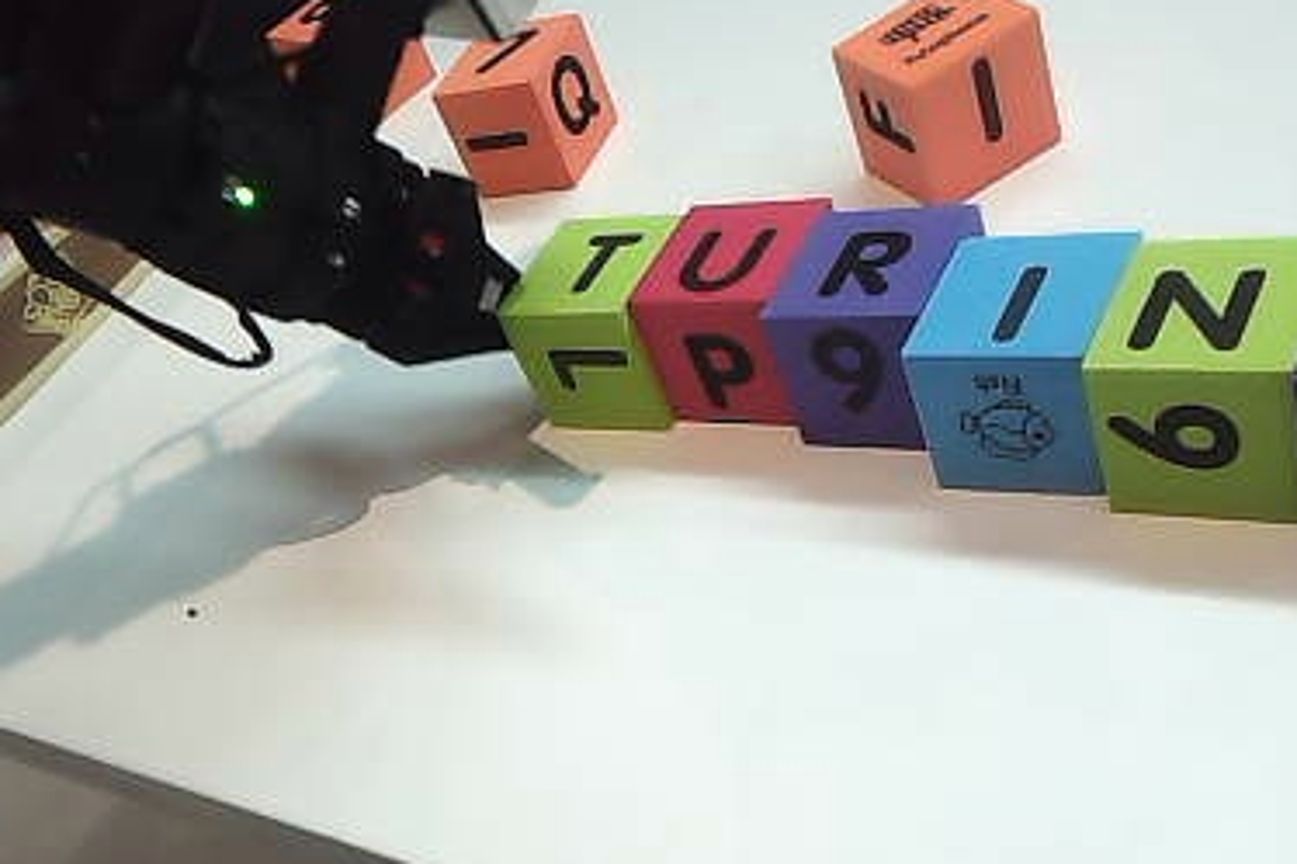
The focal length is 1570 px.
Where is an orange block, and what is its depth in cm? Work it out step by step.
Position in the image: (945, 85)
Edge pixels: (859, 144), (1043, 39)
Apparent size = √((1043 − 859)² + (144 − 39)²) = 212 px
Actual size ≈ 7.3 cm
Distance = focal length × actual size / apparent size = 1570 × 7.3 / 212 = 54.1 cm
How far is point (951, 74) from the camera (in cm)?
52.0
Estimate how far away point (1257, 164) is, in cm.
50.5
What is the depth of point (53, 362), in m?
0.731
